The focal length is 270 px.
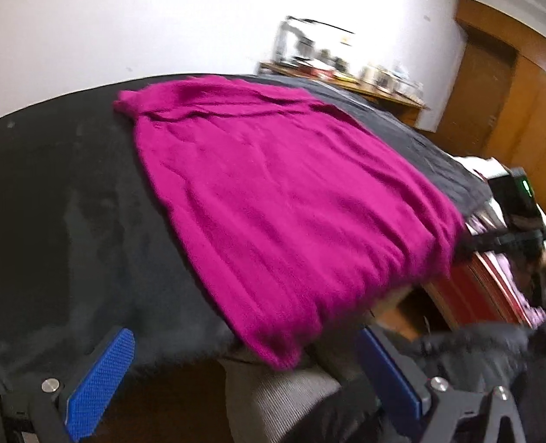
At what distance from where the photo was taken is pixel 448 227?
269mm

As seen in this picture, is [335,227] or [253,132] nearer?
[335,227]

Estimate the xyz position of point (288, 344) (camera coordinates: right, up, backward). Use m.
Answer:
(0.012, -0.084, -0.170)

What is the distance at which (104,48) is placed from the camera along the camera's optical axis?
1.103 meters

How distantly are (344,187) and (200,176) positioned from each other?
0.148 metres

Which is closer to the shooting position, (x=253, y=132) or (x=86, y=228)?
(x=86, y=228)

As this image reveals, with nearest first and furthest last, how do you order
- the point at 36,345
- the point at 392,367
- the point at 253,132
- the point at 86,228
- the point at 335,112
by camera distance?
1. the point at 392,367
2. the point at 36,345
3. the point at 86,228
4. the point at 253,132
5. the point at 335,112

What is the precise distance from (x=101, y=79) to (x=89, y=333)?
1725mm

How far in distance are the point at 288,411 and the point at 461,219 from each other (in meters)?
0.324

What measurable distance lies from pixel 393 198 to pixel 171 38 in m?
1.714

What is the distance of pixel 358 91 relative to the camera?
1.769 meters

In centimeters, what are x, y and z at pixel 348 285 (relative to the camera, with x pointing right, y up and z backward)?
(5.7, -4.7, -19.0)

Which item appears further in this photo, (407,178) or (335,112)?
(335,112)

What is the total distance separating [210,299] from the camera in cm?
17.0

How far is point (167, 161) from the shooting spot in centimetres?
26.4

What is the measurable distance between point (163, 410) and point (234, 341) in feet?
2.164

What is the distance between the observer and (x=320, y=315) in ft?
0.591

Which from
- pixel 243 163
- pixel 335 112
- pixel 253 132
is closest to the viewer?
pixel 243 163

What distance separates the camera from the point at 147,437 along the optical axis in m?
0.485

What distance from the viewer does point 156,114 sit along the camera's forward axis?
0.332 m

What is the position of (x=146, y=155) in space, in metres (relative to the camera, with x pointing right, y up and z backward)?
(-0.139, 0.077, -0.268)

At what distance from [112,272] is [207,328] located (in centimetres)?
8.4

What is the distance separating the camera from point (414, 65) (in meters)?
2.508
